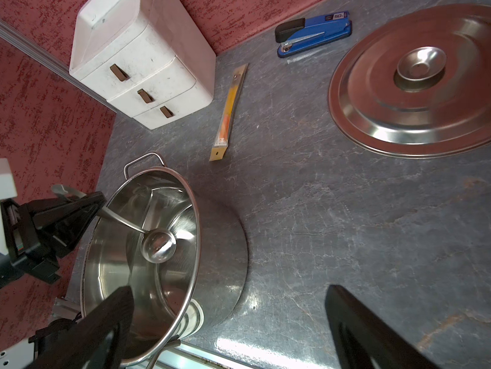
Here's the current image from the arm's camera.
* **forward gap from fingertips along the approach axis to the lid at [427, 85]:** 11.1 inches
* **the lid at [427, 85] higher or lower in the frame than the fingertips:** higher
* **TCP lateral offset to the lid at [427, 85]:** 12.0 inches to the right
